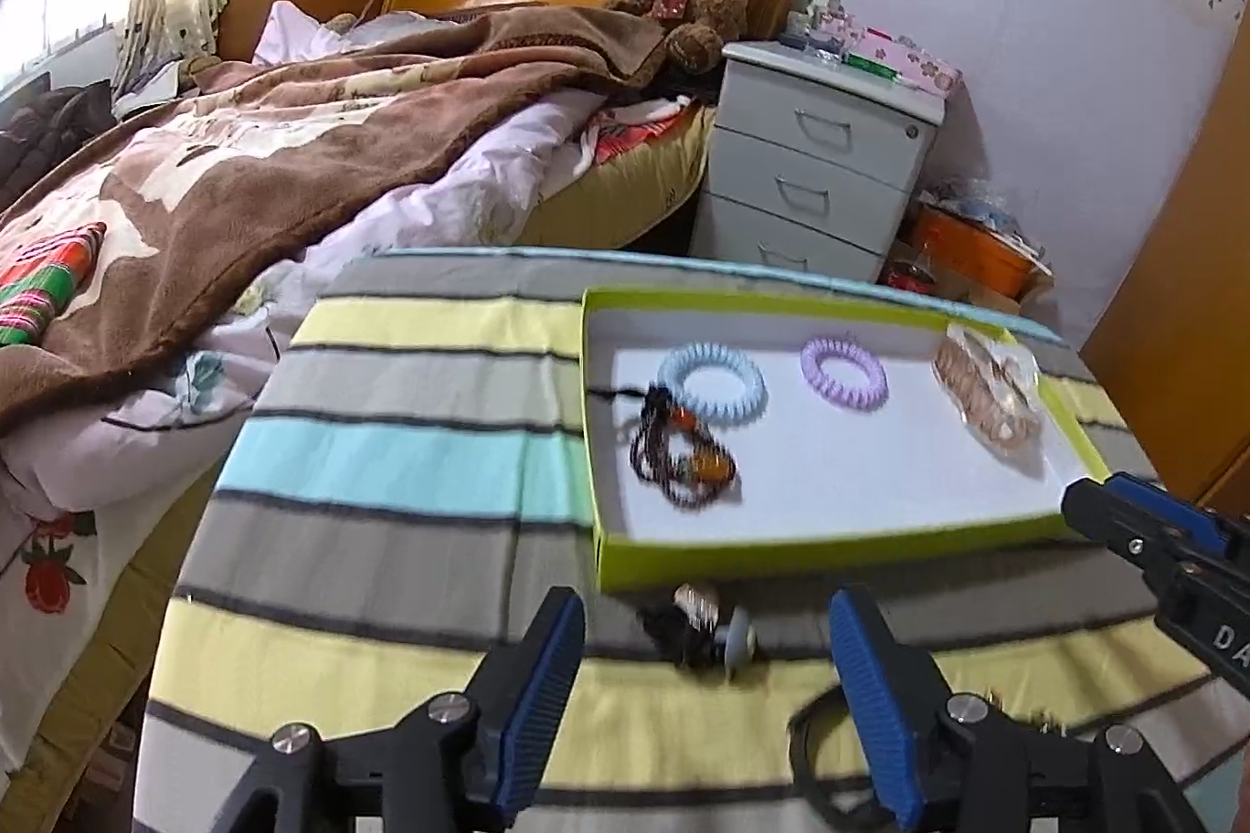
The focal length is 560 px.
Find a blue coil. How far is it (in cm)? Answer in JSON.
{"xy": [715, 380], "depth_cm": 28.6}
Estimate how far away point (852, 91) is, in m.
0.79
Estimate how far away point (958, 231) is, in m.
1.08
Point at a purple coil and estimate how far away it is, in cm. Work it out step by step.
Pixel: (843, 366)
Edge pixels: (803, 348), (886, 400)
Apparent size = sqrt((886 - 803)**2 + (400 - 348)**2) = 98 px
Actual size ~ 5.5 cm
Depth = focal length * actual size / apparent size = 560 * 5.5 / 98 = 31.4 cm
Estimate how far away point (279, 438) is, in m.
0.21
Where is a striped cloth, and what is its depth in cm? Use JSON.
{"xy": [394, 465], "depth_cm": 21.7}
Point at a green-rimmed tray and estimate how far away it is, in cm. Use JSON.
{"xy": [805, 547], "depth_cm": 19.7}
